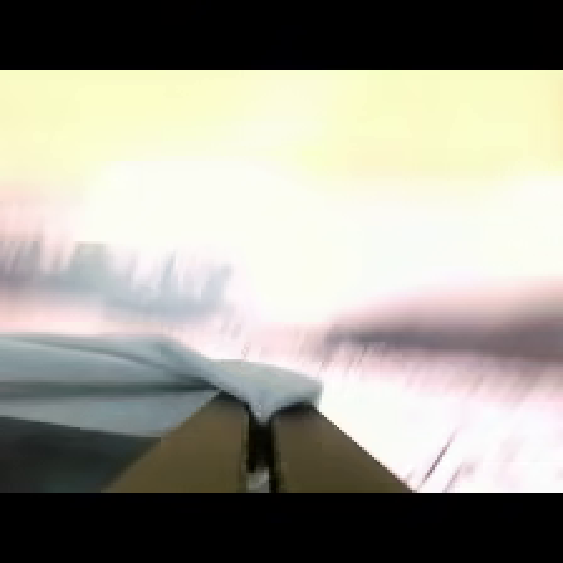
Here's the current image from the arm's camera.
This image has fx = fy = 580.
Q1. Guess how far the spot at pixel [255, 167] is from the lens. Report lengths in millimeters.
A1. 787 millimeters

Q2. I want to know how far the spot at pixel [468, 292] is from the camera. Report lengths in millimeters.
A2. 805 millimeters

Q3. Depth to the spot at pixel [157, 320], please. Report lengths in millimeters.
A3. 838 millimeters

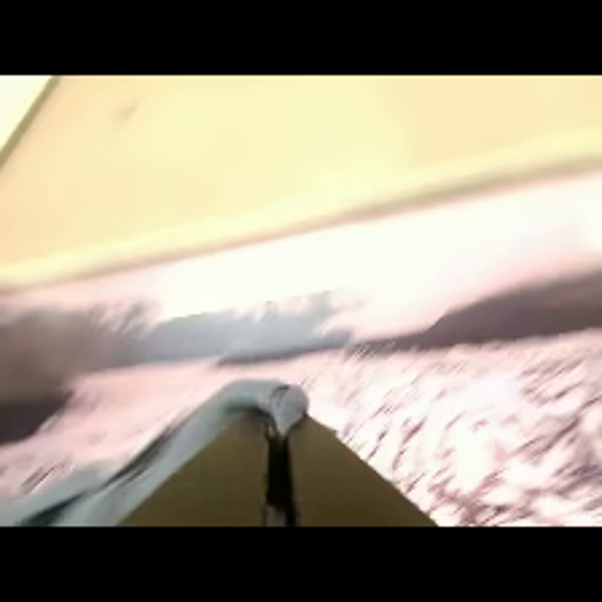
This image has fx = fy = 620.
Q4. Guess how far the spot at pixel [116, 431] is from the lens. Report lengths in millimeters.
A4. 911 millimeters

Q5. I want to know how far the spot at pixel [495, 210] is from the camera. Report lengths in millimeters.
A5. 856 millimeters

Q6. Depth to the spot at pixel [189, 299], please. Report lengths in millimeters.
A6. 1009 millimeters

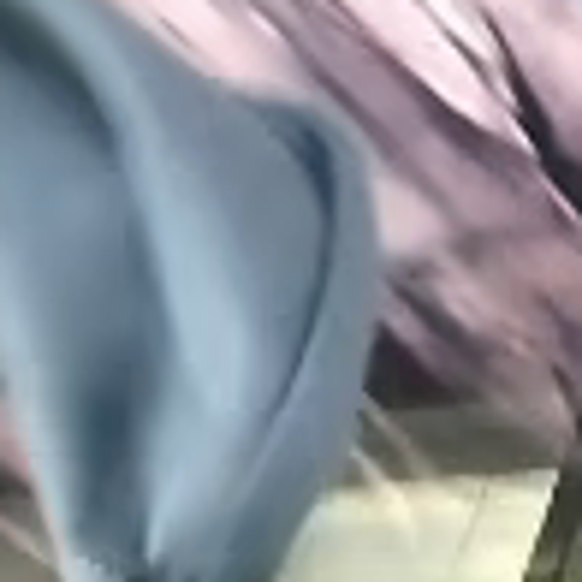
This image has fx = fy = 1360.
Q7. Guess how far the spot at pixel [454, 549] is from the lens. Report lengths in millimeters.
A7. 239 millimeters

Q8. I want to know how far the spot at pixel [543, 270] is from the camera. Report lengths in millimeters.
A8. 200 millimeters

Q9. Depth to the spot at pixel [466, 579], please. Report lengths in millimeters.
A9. 242 millimeters

